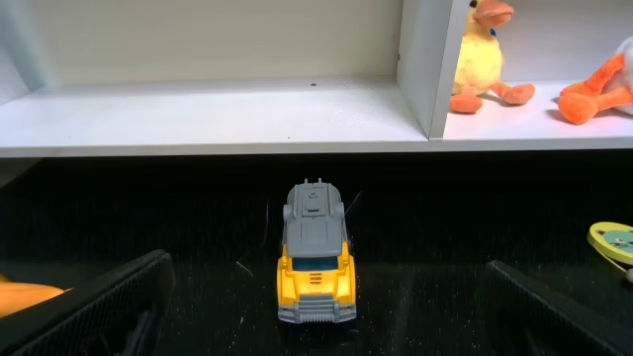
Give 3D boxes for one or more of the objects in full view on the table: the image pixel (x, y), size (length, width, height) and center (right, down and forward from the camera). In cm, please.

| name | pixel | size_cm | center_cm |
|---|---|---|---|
| yellow gray toy truck | [316, 269] | [9.4, 5.5, 7.3] | [0.0, 6.3, 25.7] |

